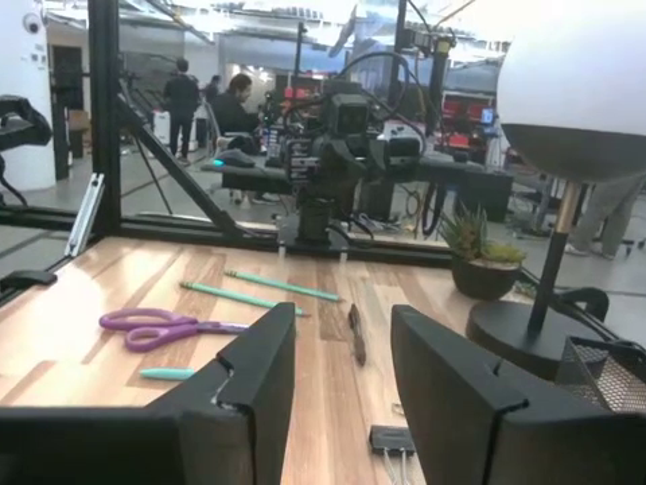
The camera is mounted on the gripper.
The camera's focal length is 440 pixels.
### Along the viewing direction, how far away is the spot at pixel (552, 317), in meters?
0.568 meters, roughly.

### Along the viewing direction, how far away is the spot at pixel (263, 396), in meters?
0.064 meters, roughly.

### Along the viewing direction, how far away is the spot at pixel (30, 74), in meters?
3.417 meters, roughly.

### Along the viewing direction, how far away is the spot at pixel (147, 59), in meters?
4.168 meters, roughly.

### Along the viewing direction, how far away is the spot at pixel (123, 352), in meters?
0.421 meters, roughly.

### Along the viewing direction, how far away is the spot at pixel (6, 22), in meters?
3.234 meters, roughly.

